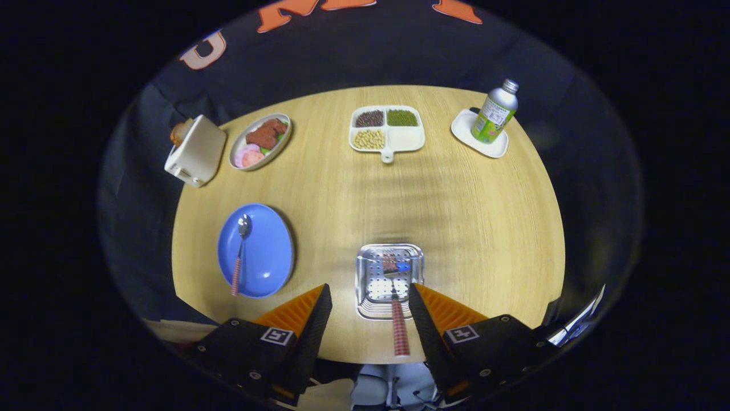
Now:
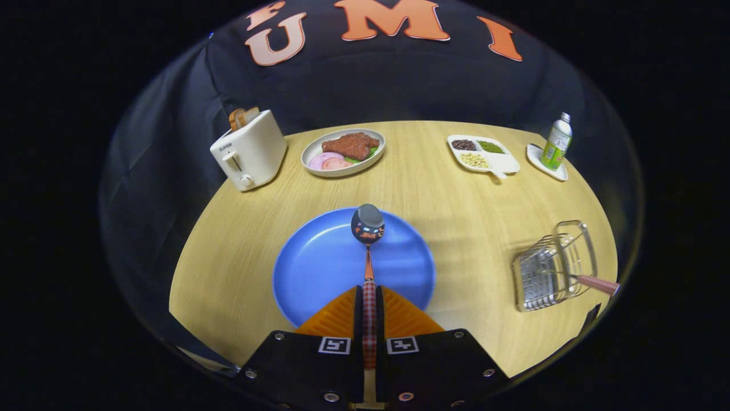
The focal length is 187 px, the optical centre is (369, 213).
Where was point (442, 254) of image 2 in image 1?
[308, 242]
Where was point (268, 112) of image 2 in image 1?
[201, 117]
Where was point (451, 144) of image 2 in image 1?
[355, 119]
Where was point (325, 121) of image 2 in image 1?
[263, 99]
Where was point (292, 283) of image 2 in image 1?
[229, 259]
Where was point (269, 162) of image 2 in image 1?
[208, 164]
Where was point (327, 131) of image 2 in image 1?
[256, 116]
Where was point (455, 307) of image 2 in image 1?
[314, 280]
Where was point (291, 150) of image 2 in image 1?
[227, 143]
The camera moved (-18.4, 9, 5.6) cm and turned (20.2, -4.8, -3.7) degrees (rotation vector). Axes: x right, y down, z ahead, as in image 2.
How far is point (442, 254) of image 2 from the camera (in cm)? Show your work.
Match in image 1: (308, 242)
Lens distortion: too large to triangulate
Depth by eye ≈ 23.0 cm
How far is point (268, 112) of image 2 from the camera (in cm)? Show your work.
Match in image 1: (201, 117)
Lens distortion: too large to triangulate
Depth by eye ≈ 38.0 cm
